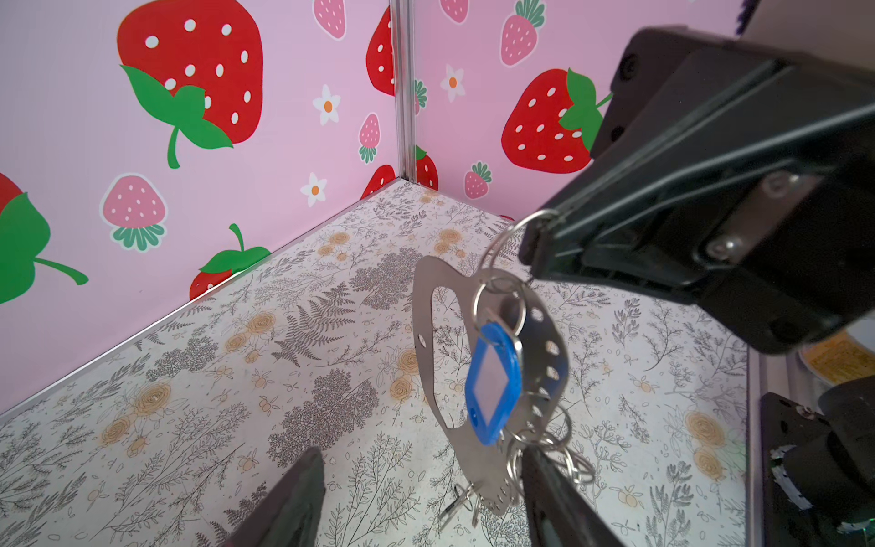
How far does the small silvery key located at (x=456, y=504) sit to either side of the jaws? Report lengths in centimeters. 3.4 cm right.
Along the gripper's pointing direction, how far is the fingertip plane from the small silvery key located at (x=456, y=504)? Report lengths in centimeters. 11.8 cm.
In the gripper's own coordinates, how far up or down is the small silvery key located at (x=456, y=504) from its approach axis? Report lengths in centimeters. 22.7 cm down.
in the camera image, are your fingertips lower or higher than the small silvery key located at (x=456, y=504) Higher.
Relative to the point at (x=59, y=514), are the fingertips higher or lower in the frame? Higher.
